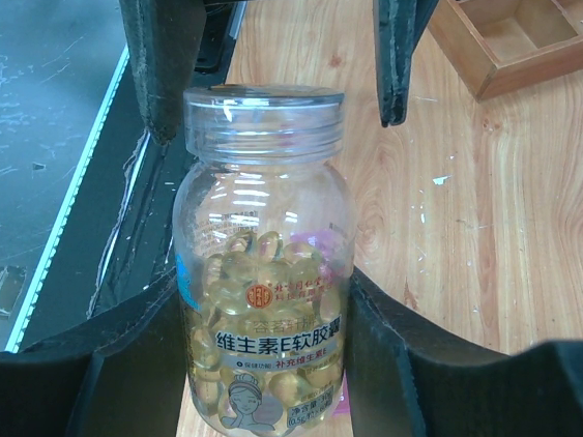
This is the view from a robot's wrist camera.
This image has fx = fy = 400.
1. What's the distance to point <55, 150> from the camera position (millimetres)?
410 mm
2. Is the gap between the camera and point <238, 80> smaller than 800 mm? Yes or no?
Yes
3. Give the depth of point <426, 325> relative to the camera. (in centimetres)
8.9 cm
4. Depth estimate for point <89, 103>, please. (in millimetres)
432 mm
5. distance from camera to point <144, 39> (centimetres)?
10.0 cm
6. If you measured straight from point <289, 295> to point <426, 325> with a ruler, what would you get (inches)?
1.3 in
